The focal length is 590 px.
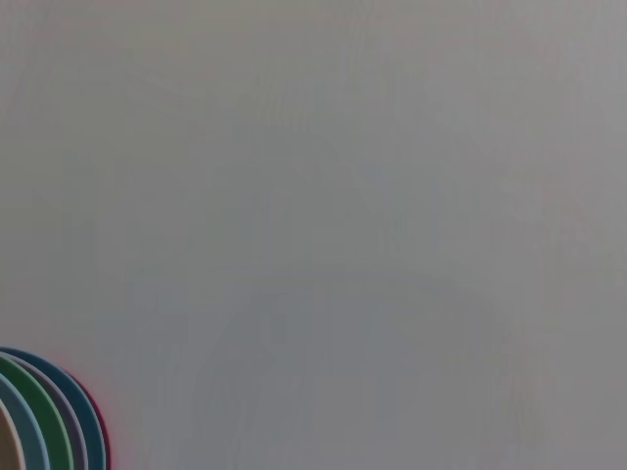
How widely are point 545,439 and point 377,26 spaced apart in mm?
378

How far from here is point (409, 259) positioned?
0.497 meters

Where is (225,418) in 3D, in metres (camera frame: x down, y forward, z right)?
(0.146, 0.477, -0.075)

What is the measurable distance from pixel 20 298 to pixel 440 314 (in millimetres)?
350

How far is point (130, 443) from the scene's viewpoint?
477 mm

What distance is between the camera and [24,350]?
493mm

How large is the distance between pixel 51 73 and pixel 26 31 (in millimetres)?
49

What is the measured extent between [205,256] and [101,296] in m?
0.092

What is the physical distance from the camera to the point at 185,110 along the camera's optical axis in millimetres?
537

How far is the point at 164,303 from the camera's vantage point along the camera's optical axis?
19.64 inches

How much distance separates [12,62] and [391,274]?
1.289ft

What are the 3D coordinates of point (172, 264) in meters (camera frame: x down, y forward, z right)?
(0.024, 0.505, -0.125)

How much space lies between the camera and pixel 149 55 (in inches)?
21.62

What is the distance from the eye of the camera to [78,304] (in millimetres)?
501

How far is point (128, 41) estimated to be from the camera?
552mm

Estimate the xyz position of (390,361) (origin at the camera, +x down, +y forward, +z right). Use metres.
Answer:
(0.101, 0.480, 0.057)

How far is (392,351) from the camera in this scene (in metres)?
0.482

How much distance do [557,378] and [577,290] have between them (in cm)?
7.2
